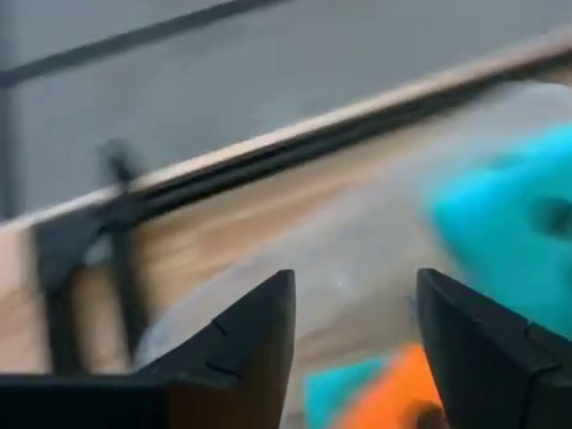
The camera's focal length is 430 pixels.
**Question:** From this vantage point, how far off is pixel (329, 250)?
**Answer:** 34 centimeters

**Question:** From this vantage point, how far off is pixel (126, 32)?
**Answer:** 160 centimeters

**Question:** From this vantage point, how far off is pixel (376, 62)?
**Answer:** 143 centimeters

**Question:** From this vantage point, how far off is pixel (155, 137)?
**Answer:** 141 centimeters

**Question:** From this vantage point, how far off is pixel (339, 317)?
**Answer:** 32 centimeters

